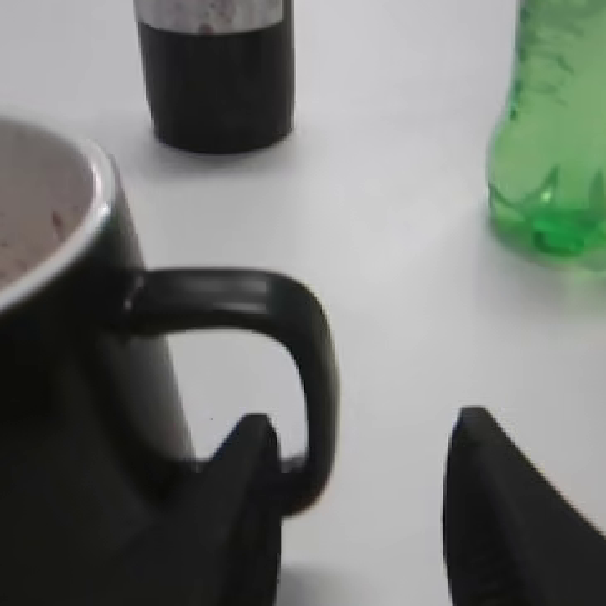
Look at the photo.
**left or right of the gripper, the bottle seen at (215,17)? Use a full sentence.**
From the hand's current position, the bottle seen at (215,17) is to the left.

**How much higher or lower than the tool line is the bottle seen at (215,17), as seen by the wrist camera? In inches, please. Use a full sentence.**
In the end effector frame, the vertical misalignment between the approach axis and the bottle seen at (215,17) is 1.9 inches up.

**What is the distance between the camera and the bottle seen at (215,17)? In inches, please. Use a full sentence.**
Seen from the camera, the bottle seen at (215,17) lies at a depth of 11.4 inches.

